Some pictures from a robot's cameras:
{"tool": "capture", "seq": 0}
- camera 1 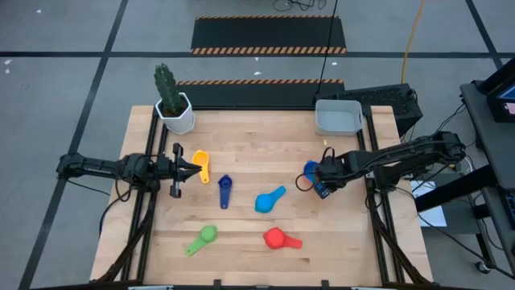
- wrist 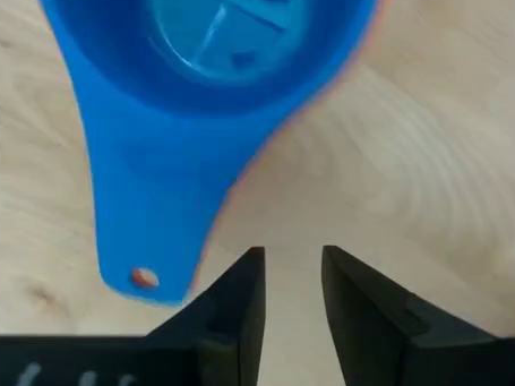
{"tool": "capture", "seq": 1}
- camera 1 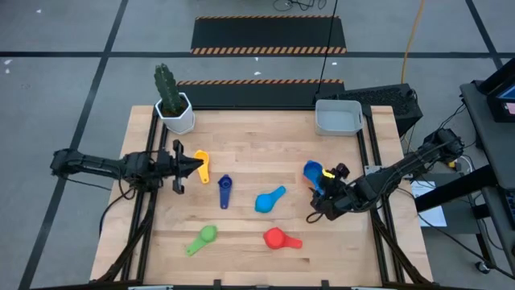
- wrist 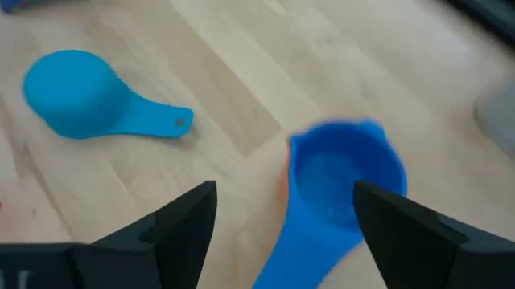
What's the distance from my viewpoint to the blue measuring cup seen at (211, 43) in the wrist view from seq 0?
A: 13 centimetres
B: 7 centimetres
A: 13 centimetres
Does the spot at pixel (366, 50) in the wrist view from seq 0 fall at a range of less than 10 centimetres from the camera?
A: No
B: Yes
A: No
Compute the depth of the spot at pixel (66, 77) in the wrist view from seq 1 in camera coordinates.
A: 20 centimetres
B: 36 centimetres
A: 20 centimetres
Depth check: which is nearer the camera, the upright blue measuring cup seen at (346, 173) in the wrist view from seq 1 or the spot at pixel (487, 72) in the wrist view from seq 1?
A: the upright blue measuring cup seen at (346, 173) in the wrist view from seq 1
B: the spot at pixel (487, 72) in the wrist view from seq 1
A: the upright blue measuring cup seen at (346, 173) in the wrist view from seq 1
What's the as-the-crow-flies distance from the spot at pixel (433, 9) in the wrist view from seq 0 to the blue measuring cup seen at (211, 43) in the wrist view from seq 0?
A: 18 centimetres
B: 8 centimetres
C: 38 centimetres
B: 8 centimetres
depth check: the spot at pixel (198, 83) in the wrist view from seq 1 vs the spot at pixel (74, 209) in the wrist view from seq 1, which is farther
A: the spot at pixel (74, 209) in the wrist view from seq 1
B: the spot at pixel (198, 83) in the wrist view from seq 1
B: the spot at pixel (198, 83) in the wrist view from seq 1
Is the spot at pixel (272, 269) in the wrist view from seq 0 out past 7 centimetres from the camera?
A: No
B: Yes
B: Yes
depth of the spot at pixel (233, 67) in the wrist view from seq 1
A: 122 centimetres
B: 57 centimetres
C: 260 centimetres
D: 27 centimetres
D: 27 centimetres
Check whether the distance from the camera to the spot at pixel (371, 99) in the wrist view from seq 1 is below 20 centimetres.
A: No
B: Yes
A: No
